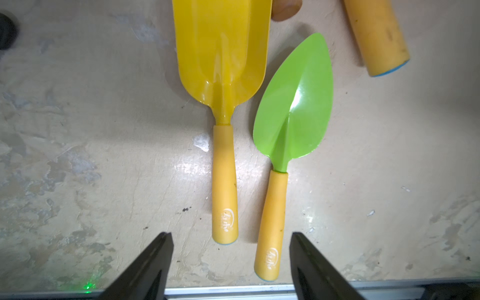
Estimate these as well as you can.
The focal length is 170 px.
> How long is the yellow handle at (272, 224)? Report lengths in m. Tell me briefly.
About 0.10 m, I think.
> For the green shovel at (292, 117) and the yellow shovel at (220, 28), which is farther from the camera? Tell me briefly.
The green shovel is further.
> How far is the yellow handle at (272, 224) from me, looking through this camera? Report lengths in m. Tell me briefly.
0.16 m or so.
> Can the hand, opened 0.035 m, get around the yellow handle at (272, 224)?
yes
